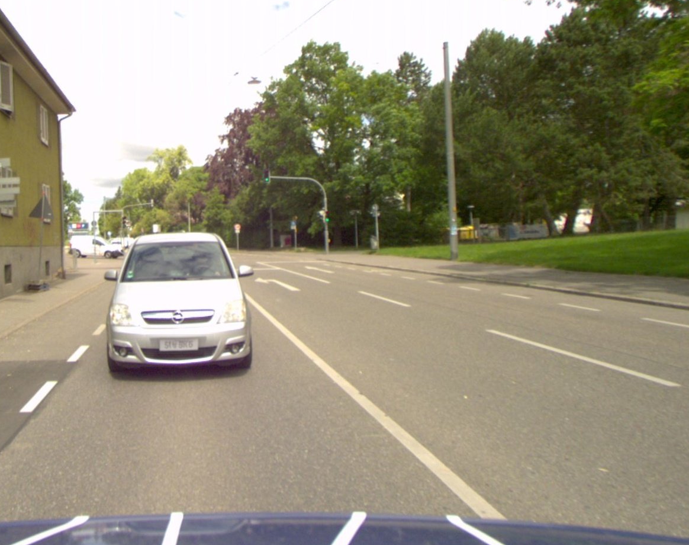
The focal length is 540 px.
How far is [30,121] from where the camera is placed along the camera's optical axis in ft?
48.1

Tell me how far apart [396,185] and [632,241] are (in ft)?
66.7

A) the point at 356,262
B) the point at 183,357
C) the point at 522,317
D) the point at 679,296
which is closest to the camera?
the point at 183,357

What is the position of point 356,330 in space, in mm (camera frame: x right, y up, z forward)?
(67, -964, 9572)

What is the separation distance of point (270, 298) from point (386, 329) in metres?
4.89

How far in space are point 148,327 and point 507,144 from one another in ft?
130

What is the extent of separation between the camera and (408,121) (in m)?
45.9

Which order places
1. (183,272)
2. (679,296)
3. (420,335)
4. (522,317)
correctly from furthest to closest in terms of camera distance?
(679,296) > (522,317) > (420,335) > (183,272)

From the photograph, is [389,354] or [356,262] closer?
[389,354]

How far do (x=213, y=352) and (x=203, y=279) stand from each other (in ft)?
6.42

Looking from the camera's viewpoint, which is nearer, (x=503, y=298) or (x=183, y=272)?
(x=183, y=272)

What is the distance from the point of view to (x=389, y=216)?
165 feet

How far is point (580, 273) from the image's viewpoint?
20043mm

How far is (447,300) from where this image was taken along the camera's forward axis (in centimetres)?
1411

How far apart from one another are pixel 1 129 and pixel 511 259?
20568 mm

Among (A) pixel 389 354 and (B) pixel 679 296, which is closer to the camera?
(A) pixel 389 354

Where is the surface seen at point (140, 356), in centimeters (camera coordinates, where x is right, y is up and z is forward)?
(-207, -88, 521)

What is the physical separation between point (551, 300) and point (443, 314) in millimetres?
3980

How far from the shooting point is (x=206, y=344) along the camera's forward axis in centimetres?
563

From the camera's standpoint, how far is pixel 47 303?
41.3 ft

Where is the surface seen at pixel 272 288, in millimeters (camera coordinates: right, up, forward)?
(-2264, -505, 16418)

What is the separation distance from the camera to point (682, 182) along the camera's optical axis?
4570cm

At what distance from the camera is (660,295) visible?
47.2 ft
